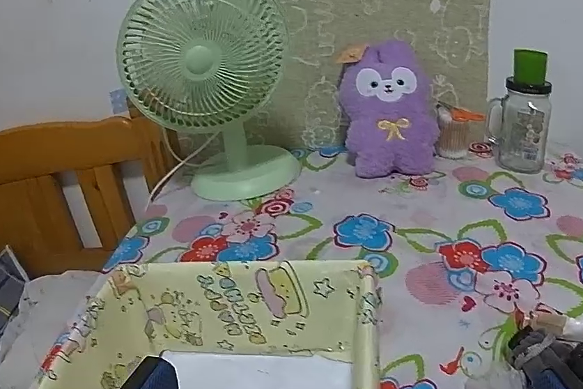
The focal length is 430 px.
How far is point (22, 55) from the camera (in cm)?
61.0
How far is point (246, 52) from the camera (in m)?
0.47
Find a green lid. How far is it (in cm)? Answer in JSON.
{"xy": [528, 60], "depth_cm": 55.0}
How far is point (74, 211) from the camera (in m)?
0.79
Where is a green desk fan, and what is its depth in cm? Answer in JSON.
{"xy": [203, 45], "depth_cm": 44.1}
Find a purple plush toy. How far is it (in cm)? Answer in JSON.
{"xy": [384, 89], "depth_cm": 60.9}
